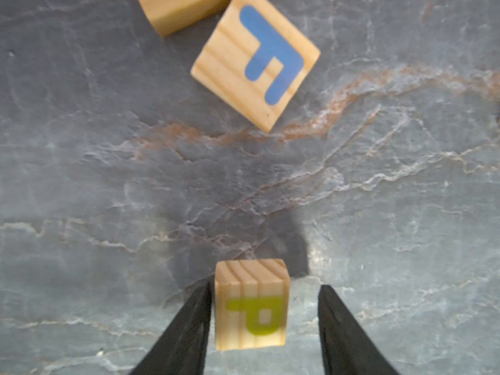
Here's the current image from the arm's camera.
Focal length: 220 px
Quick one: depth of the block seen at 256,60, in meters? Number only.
0.069
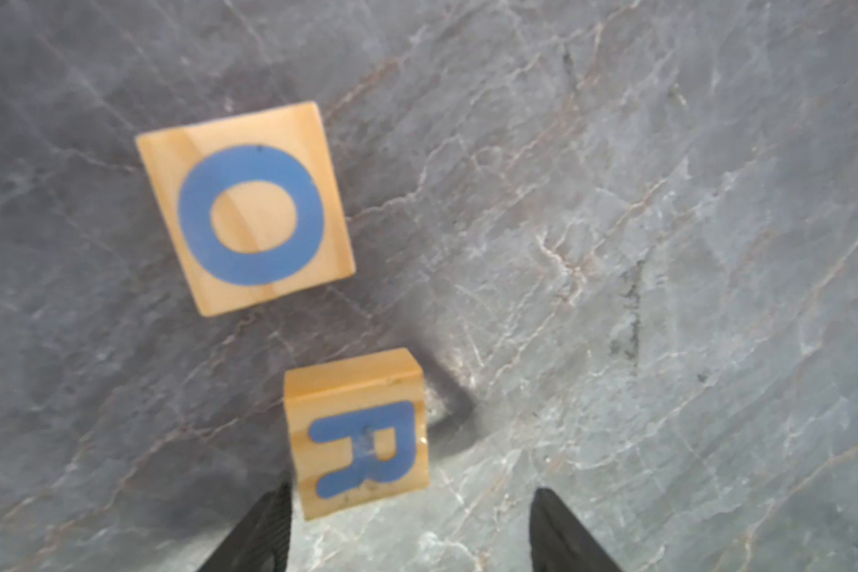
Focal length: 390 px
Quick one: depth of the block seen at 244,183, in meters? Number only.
0.067
